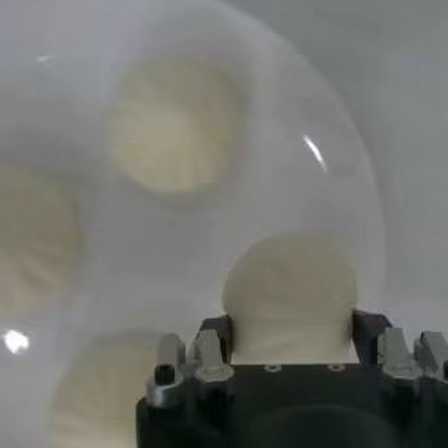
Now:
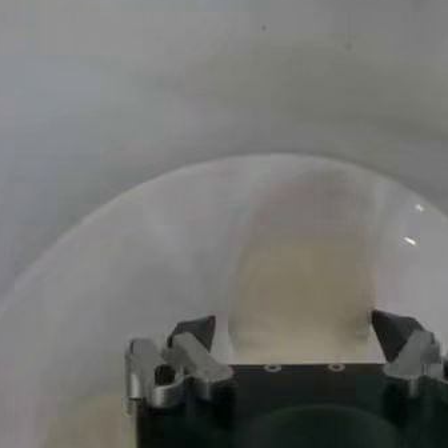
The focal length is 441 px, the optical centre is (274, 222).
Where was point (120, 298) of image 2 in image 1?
[1, 92]
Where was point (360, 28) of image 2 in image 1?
out of view
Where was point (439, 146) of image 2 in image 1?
[322, 13]
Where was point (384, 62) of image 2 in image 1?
out of view
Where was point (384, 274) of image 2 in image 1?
[258, 113]
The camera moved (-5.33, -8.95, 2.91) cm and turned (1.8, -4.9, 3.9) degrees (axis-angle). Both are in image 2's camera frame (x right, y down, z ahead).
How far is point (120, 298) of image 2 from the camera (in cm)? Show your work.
Same point in image 1: (1, 92)
Lens distortion: small
Without the rotation = (1, 92) rotated by (-1.8, 4.9, -3.9) degrees = (45, 129)
Parallax in y = 129 − 298 = -169 px
Pixels from centre = 129 − 222 = -93 px
Depth = (focal length × move down − pixels from centre × move ahead) / parallax = (441 × (-8.95) − (-93) × 2.91) / (-169) = (-3946.95 − (-270.63)) / (-169) = -3676.32 / (-169) = 21.8 cm
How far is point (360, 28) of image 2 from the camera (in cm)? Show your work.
Same point in image 1: out of view, so can't triangulate
Depth ≈ 26.2 cm
